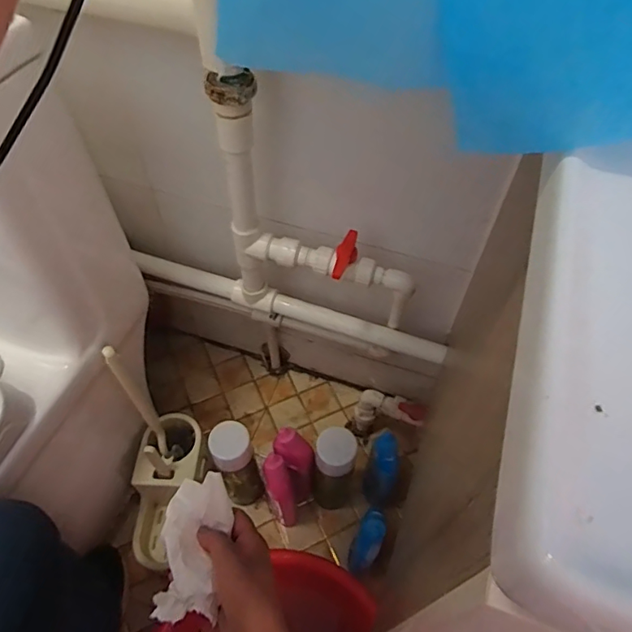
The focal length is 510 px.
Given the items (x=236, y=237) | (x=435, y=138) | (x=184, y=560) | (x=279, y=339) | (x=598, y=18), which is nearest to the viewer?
(x=598, y=18)

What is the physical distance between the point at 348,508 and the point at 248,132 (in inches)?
27.09

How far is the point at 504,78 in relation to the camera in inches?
8.99

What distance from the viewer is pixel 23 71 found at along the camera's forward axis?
0.473m

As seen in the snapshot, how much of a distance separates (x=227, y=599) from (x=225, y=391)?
677mm

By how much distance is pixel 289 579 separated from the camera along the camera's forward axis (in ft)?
2.763

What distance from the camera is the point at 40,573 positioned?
538mm

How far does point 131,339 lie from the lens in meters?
0.764

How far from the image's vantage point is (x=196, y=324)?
111.9cm

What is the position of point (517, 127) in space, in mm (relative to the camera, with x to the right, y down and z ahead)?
(98, -91, 245)

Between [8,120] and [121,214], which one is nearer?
[8,120]

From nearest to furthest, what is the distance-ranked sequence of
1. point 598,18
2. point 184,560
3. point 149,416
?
1. point 598,18
2. point 184,560
3. point 149,416

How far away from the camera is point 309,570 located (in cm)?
83.6

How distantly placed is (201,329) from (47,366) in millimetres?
454

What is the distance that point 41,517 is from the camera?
523 mm

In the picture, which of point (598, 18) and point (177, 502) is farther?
point (177, 502)

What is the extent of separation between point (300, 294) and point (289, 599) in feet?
1.658

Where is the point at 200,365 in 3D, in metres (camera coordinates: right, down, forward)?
(-0.252, 0.107, 1.099)

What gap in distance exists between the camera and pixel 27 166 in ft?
1.751

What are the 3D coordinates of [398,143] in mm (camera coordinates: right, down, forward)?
(103, -216, 634)

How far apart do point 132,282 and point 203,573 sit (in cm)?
42.5

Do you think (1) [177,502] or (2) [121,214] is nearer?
(1) [177,502]

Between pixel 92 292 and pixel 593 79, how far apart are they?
607 millimetres
